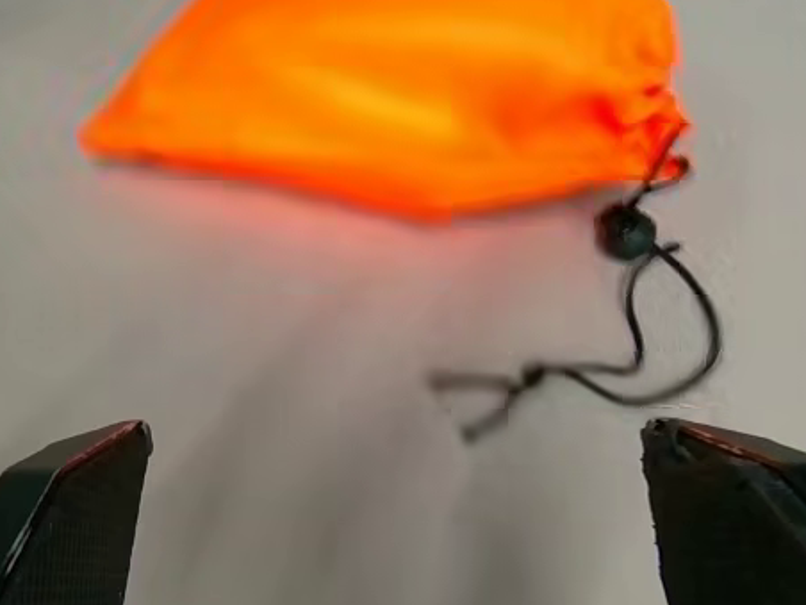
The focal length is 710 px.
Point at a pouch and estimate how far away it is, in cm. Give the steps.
Pixel: (391, 70)
Edge pixels: (116, 86), (671, 86)
Size in the image = 671 - 116 = 555 px
Physical size ≈ 17.8 cm
Distance from the camera = focal length · physical size / size in the image = 710 · 17.8 / 555 = 22.8 cm
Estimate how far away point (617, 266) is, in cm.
22.7
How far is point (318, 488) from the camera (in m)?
0.177
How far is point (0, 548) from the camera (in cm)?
6.5
